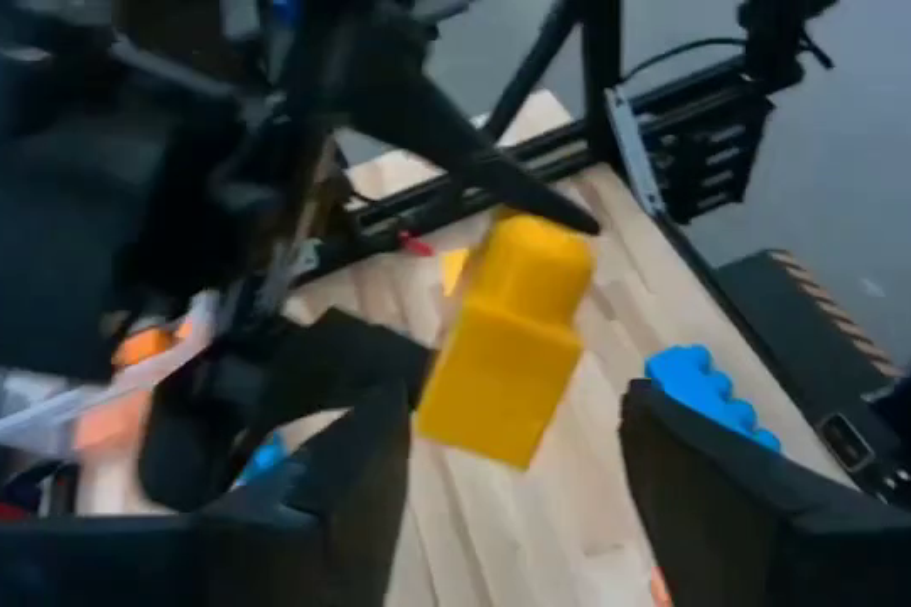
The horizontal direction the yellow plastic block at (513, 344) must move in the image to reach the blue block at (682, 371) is right.
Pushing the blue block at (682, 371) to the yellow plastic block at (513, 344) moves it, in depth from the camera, closer
